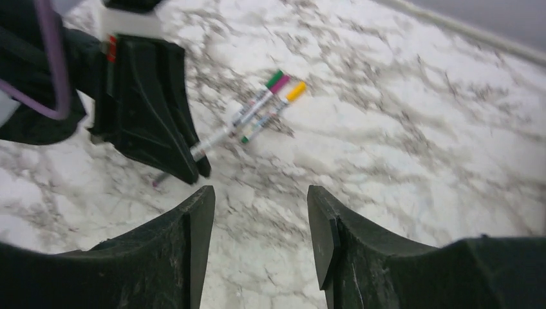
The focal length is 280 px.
[INFO] camera depth of point (69, 113) (mm): 283
[INFO] camera depth of point (367, 32) (mm): 503
[INFO] camera depth of point (285, 29) (mm): 517
[INFO] camera depth of point (343, 29) (mm): 509
[INFO] camera depth of point (498, 192) (mm): 381
[INFO] camera depth of point (373, 125) (mm): 432
[INFO] point (395, 215) z distance from camera (mm): 379
